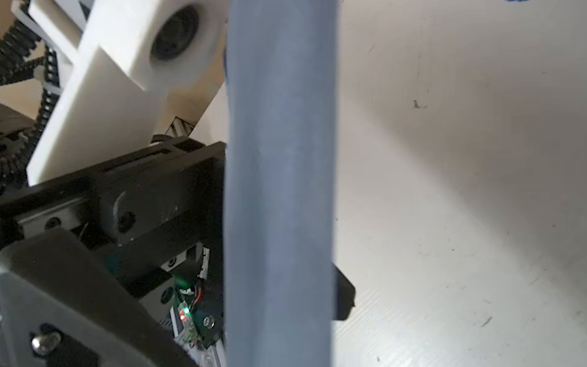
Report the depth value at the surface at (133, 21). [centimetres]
11.1 cm
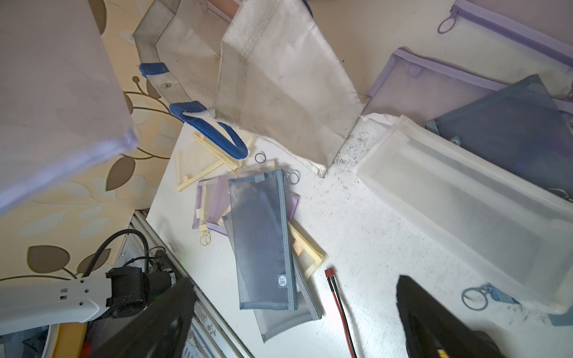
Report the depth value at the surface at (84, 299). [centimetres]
35.8 cm
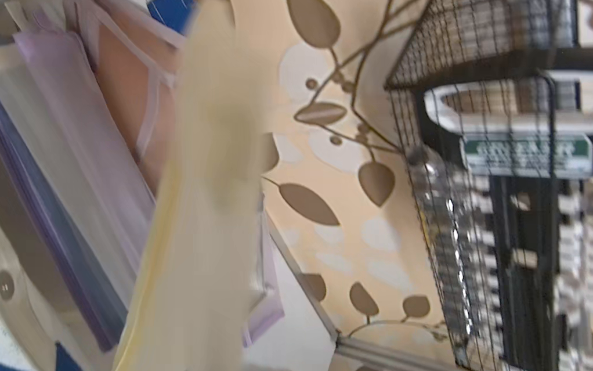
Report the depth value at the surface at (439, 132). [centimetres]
32.5 cm
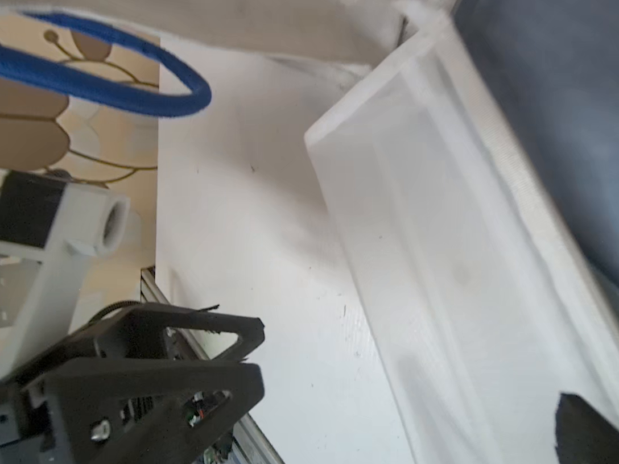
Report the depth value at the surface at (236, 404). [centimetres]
20.4 cm
